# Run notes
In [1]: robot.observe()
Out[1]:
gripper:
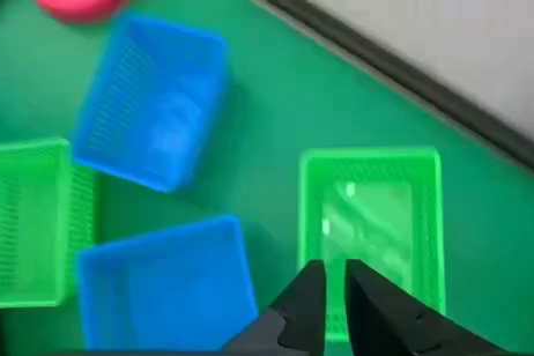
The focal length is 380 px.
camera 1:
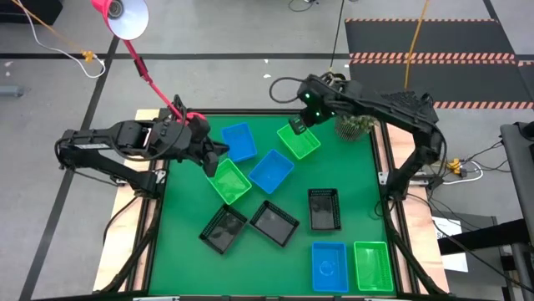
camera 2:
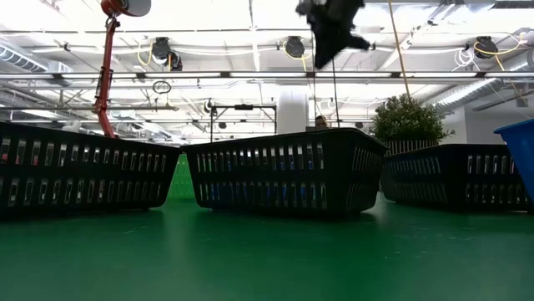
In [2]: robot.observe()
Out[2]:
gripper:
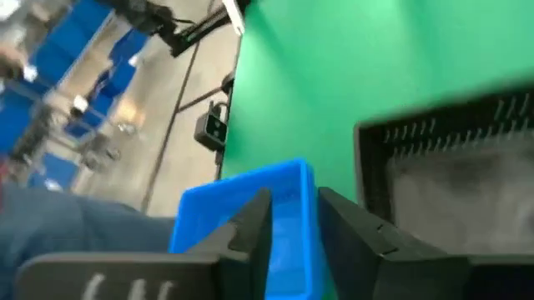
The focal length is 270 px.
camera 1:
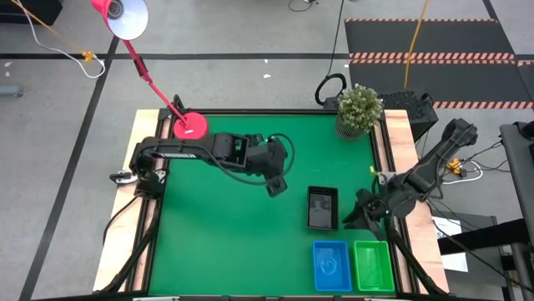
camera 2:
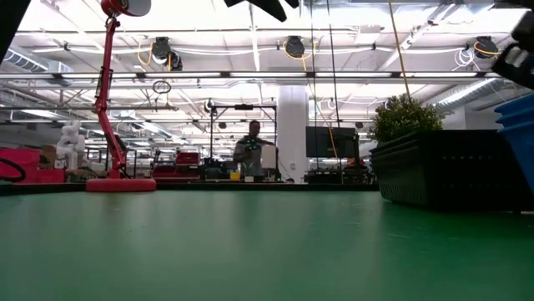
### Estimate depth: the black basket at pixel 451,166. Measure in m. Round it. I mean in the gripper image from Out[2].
Seen from the camera, the black basket at pixel 451,166 lies at a depth of 0.23 metres.

